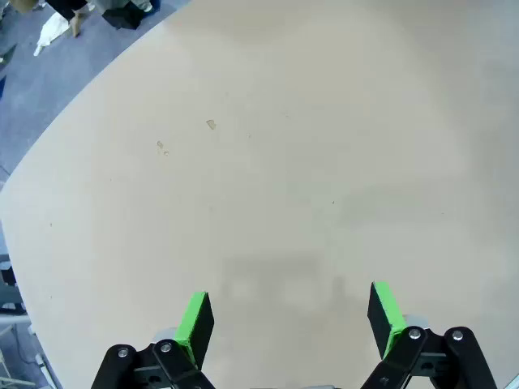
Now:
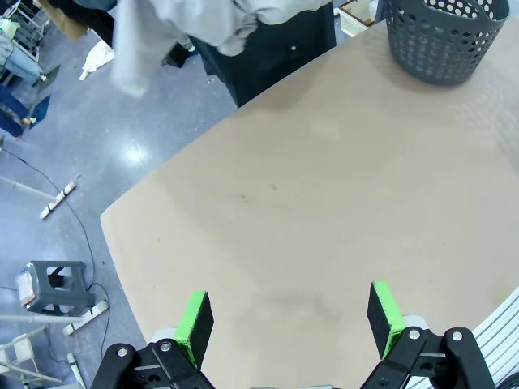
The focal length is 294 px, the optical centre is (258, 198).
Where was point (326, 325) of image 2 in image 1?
[316, 370]
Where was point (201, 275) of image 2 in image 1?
[104, 281]
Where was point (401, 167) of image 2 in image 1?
[433, 84]
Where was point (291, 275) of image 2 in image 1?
[247, 284]
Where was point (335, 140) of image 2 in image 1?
[316, 44]
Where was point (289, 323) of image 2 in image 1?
[249, 368]
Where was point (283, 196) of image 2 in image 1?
[228, 139]
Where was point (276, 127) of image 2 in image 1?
[217, 34]
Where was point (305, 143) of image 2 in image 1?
[265, 51]
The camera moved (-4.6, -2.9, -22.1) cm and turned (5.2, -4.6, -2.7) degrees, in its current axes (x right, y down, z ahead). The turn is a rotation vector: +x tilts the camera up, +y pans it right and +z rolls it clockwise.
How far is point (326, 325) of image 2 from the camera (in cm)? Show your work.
Match in image 1: (316, 370)
Lens distortion: too large to triangulate
Depth by eye ≈ 42.2 cm
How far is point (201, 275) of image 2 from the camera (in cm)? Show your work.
Match in image 1: (104, 281)
Lens distortion: too large to triangulate
Depth by eye ≈ 50.4 cm
